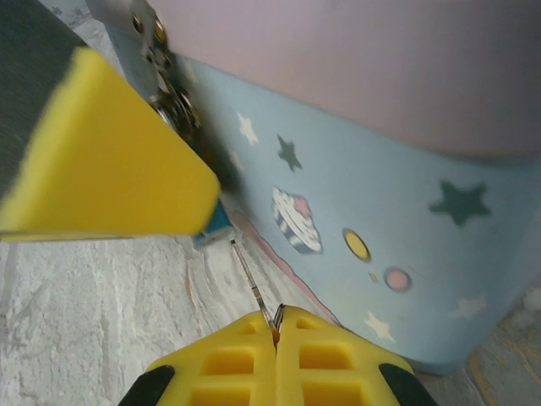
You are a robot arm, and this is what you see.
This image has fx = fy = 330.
Depth estimate for the teal padlock at pixel <213, 228>, please. [inches]
It's roughly 3.3 inches from the lens.
Work out how far the cartoon tin at pixel <354, 211> is from the camera's viewpoint. [inches]
I'd estimate 2.1 inches.
depth of the surface at <282, 345>
[inches]
Approximately 2.8 inches.
Report the point-to-point distance between the cartoon tin at pixel <354, 211> and the surface at <153, 255>. [inches]
Approximately 6.7 inches.
how far away is the surface at <257, 354> from the camera in this shot
[inches]
Close to 2.7 inches.
